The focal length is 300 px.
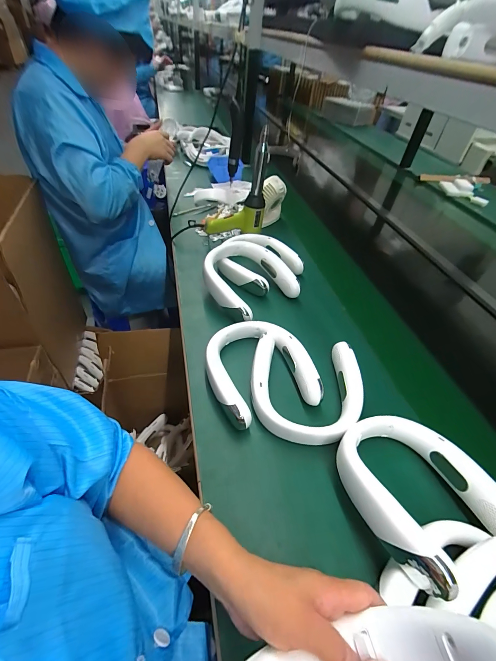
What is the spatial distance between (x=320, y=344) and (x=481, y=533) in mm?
366

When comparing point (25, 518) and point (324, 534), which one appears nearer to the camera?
point (25, 518)

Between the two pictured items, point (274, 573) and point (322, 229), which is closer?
point (274, 573)

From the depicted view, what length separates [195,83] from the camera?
1.63 metres

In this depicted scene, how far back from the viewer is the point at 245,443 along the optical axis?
492mm

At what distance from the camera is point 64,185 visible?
705 millimetres

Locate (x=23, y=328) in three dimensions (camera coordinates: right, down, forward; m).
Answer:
(-0.577, -0.005, 0.760)

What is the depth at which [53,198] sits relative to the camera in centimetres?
80.0

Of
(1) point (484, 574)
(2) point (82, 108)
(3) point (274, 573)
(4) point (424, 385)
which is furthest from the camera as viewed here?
(4) point (424, 385)

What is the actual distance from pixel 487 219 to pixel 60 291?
165.0 centimetres

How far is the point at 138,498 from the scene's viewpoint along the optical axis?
33.0cm

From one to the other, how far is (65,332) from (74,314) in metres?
0.11

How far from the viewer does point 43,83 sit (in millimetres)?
595

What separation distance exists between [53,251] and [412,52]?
40.16 inches

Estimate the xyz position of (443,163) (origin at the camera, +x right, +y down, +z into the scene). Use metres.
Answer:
(1.004, -0.857, 1.524)

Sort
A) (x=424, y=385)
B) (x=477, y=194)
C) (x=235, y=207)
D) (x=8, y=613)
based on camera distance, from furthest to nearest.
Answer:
(x=477, y=194), (x=235, y=207), (x=424, y=385), (x=8, y=613)

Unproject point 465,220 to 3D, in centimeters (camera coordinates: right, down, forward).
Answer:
(115.5, -58.4, 157.5)

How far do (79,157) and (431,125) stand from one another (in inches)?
60.52

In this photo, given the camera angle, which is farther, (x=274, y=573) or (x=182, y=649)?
(x=182, y=649)

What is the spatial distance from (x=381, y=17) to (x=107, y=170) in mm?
638

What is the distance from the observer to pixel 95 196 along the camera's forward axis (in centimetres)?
73.7

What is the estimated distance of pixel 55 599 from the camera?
0.659ft

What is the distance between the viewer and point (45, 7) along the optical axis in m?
0.96
